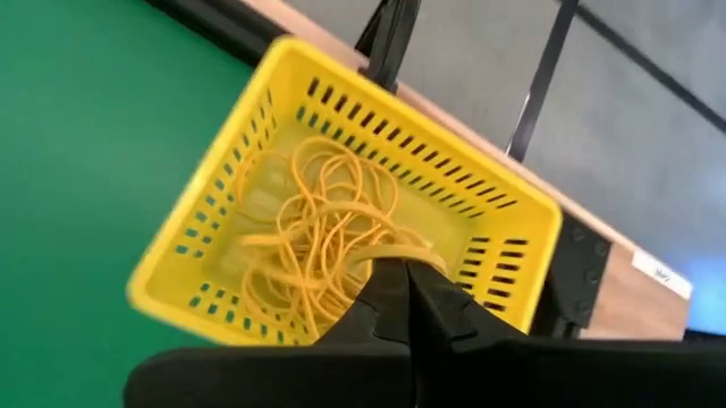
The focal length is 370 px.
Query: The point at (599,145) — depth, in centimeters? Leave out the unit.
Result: 141.3
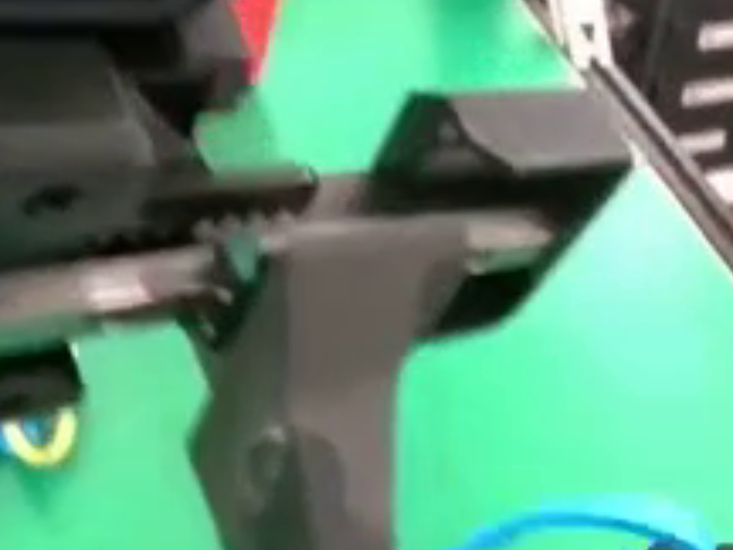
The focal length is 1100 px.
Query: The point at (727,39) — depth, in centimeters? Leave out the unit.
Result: 67.7
